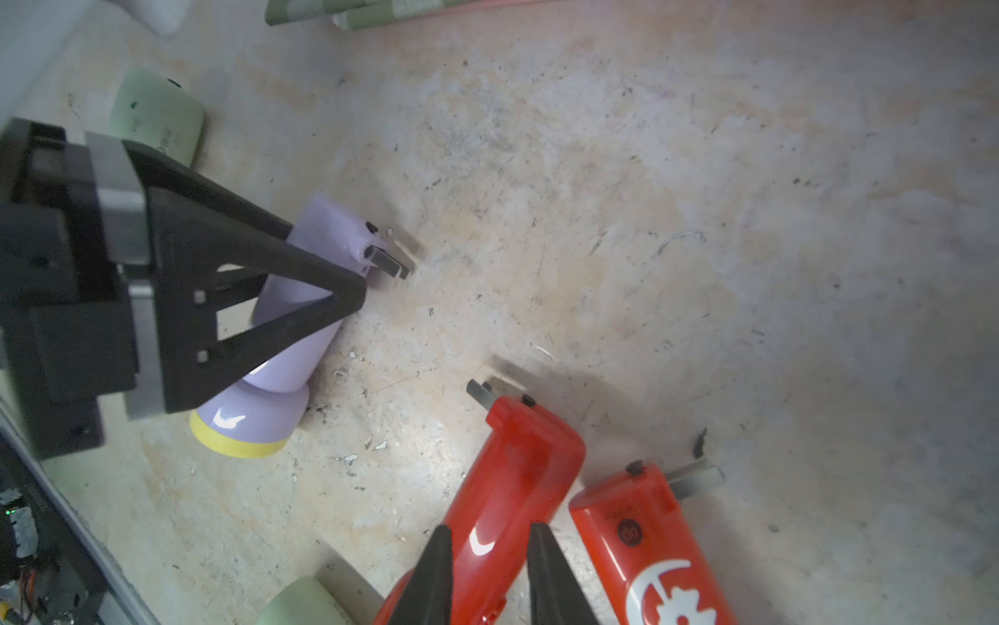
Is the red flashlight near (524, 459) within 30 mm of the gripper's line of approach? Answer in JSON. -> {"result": true}
